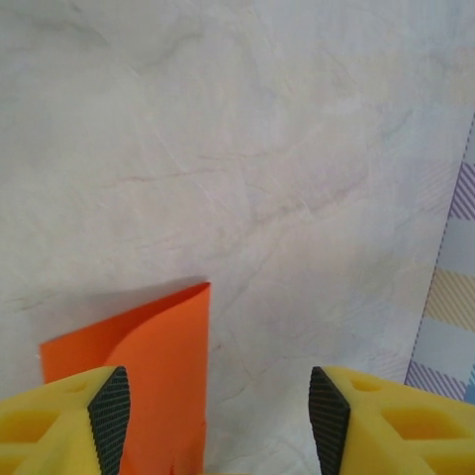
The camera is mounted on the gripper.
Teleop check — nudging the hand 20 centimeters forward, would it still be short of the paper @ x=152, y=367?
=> No
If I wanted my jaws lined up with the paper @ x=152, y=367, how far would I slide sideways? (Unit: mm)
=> Left by 32 millimeters
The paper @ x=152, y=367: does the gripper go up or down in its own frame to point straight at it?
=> Down
